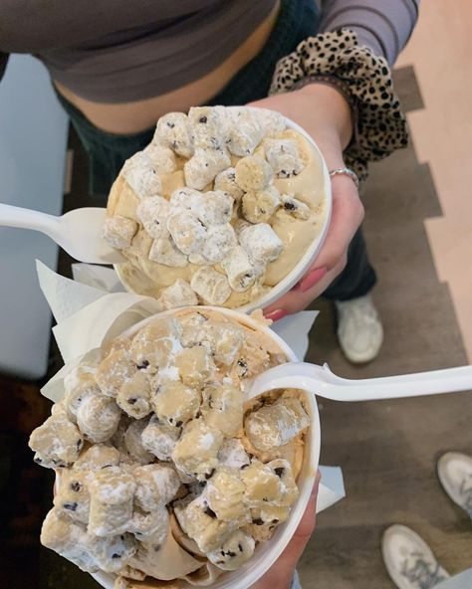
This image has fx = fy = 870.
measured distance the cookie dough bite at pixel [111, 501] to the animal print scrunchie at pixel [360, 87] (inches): 10
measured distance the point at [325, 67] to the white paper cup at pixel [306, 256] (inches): 5
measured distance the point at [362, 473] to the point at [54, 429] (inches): 14
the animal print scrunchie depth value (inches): 18
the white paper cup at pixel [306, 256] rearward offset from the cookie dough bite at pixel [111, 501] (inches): 3
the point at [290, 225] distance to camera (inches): 15
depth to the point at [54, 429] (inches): 13
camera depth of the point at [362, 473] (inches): 25
